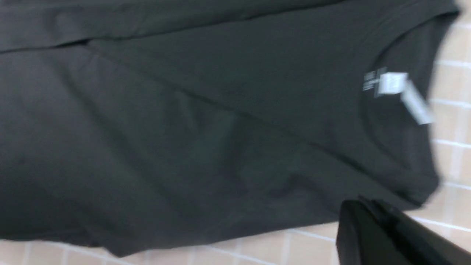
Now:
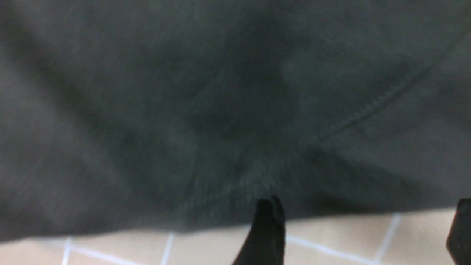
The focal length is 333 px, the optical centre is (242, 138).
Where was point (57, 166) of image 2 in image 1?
[138, 231]
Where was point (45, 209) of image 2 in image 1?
[131, 252]
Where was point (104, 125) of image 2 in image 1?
[158, 211]
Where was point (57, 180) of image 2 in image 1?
[138, 238]
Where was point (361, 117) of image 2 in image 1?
[259, 198]
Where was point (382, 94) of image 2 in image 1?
[265, 188]
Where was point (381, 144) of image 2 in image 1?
[269, 208]
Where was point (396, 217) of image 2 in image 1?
[282, 242]
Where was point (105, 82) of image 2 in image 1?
[159, 194]
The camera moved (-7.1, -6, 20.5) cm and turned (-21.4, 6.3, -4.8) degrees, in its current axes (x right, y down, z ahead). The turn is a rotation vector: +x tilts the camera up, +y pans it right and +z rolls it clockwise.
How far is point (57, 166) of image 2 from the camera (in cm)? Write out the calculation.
In image 1: (138, 231)
Lens distortion: small
Without the rotation = (138, 231) rotated by (21.4, -6.3, 4.8) degrees = (97, 95)
Disparity in y = 95 - 166 = -71 px
Pixels from centre = 95 - 138 = -43 px
Depth = (focal length * move down - pixels from centre * move ahead) / disparity = (333 * (-6) - (-43) * 20.5) / (-71) = (-1998 - (-881.5)) / (-71) = -1116.5 / (-71) = 15.7 cm
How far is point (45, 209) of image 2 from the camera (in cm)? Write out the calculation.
In image 1: (131, 252)
Lens distortion: small
Without the rotation = (131, 252) rotated by (21.4, -6.3, 4.8) degrees = (91, 114)
Disparity in y = 114 - 209 = -95 px
Pixels from centre = 114 - 138 = -24 px
Depth = (focal length * move down - pixels from centre * move ahead) / disparity = (333 * (-6) - (-24) * 20.5) / (-95) = (-1998 - (-492)) / (-95) = -1506 / (-95) = 15.9 cm
